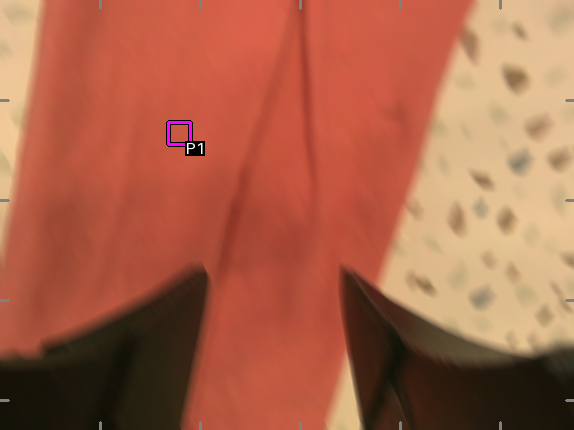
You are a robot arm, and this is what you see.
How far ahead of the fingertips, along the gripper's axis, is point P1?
Depth-wise, along the approach, point P1 lies in front of the fingers by 9 cm.
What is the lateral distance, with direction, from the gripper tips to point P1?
In the left-right direction, point P1 is displaced from the claw by 6 cm left.
